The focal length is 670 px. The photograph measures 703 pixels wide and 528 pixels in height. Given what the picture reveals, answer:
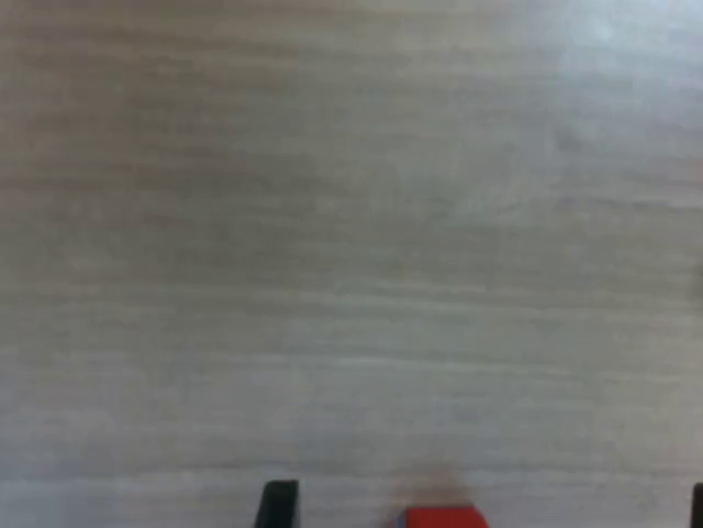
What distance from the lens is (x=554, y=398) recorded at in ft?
0.751

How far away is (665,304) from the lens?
229 mm

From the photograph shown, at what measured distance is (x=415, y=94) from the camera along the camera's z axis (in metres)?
0.195

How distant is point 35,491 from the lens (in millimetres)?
201

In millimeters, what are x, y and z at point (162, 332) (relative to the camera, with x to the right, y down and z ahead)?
(-55, 20, 197)

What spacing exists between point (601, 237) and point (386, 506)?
0.113 metres

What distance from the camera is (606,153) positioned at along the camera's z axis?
0.693ft

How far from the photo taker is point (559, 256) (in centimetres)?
21.7

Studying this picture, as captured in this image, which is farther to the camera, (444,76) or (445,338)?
(445,338)

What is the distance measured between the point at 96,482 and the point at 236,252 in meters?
0.082

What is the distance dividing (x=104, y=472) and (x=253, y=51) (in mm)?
131

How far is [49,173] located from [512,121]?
132 millimetres

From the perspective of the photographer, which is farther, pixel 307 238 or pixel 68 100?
pixel 307 238

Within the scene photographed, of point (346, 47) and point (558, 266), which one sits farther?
point (558, 266)

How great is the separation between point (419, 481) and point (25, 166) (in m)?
0.154

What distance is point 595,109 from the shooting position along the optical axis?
0.207m

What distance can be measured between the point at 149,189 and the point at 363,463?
0.110 meters

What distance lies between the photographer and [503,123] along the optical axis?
202 millimetres

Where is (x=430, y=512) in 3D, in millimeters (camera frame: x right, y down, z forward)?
(27, 82, 227)

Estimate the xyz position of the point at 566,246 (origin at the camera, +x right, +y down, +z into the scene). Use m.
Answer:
(0.069, -0.006, 0.216)

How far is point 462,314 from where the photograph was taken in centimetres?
21.5
